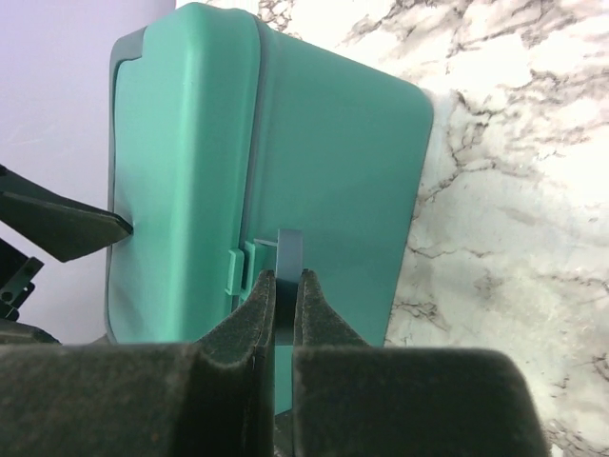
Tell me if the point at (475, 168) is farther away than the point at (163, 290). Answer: yep
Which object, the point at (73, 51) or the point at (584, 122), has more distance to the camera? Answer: point at (73, 51)
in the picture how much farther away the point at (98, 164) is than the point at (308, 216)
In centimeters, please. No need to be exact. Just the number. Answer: 43
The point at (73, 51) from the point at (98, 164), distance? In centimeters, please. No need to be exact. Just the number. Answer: 17
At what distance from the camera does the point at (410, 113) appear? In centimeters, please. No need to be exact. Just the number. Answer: 21
